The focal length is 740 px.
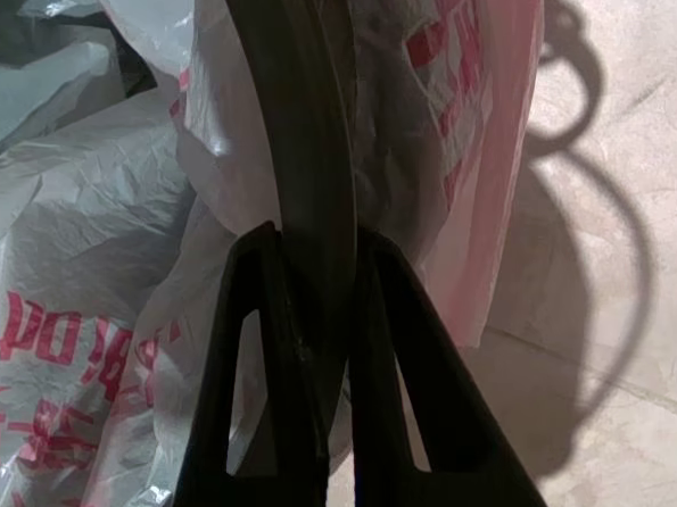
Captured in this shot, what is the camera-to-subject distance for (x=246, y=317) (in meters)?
0.112

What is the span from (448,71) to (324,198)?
0.036m

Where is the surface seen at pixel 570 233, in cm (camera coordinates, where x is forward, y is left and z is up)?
(41.7, -12.4, 1.0)

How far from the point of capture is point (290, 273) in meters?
0.112

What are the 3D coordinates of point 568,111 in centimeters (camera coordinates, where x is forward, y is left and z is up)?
(38.8, -11.4, 7.1)

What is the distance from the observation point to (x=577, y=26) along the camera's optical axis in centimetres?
36.9

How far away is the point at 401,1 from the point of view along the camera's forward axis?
0.122 meters

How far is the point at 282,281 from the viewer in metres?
0.110

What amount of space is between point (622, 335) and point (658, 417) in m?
0.064

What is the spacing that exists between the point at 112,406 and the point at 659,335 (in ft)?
1.182

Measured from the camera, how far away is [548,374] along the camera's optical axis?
457 millimetres

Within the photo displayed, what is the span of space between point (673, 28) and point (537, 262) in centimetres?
13.3

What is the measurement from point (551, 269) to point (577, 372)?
72 millimetres

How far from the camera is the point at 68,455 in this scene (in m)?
0.166

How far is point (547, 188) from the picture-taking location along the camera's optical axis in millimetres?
406

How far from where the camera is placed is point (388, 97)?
4.97 inches

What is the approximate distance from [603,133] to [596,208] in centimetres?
4.1

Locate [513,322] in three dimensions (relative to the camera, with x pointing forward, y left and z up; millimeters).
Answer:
(443, -100, -41)
